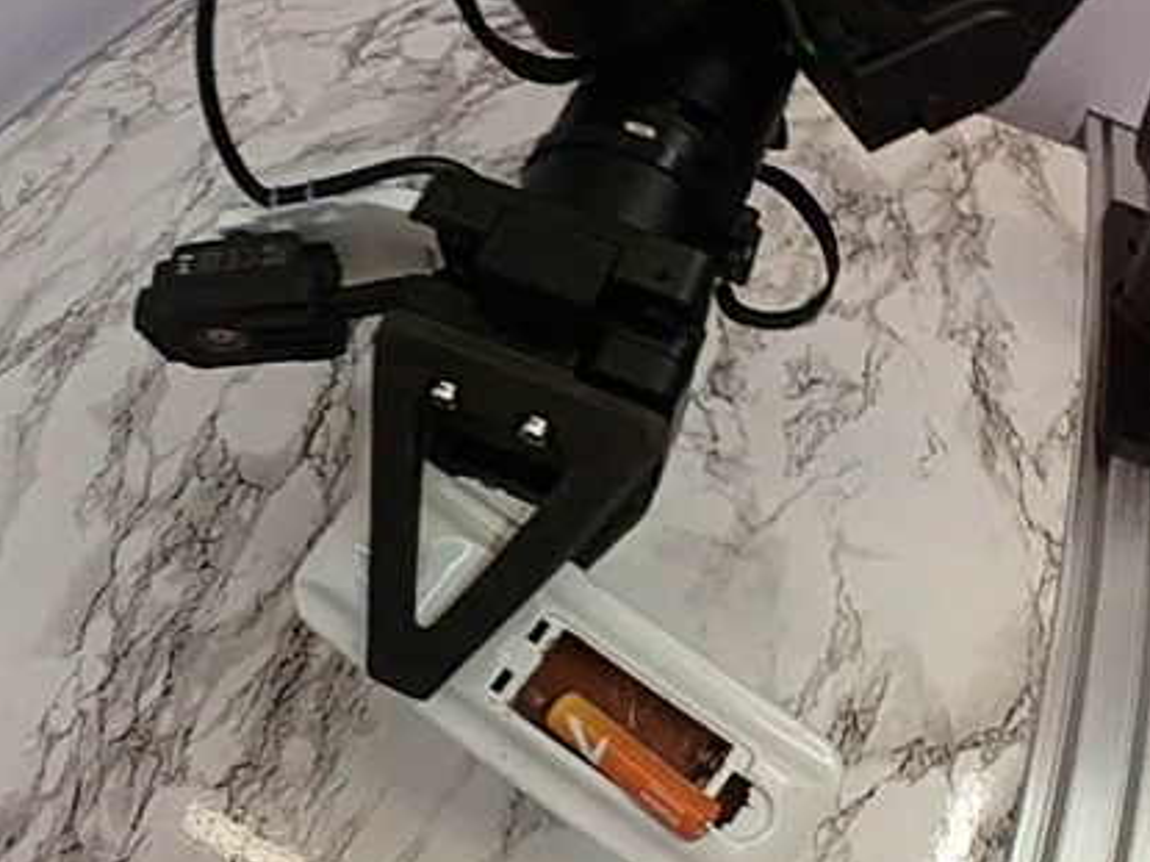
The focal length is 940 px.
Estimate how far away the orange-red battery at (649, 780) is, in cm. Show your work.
Physical size: about 4.3 cm
Edge pixels: (553, 704), (707, 827)
Size in pixels = sqrt((707 - 553)^2 + (827 - 704)^2) = 197 px
Depth = focal length * physical size / size in pixels = 940 * 4.3 / 197 = 20.5 cm
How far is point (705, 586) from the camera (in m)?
0.345
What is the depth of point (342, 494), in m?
0.369
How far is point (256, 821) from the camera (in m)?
0.290
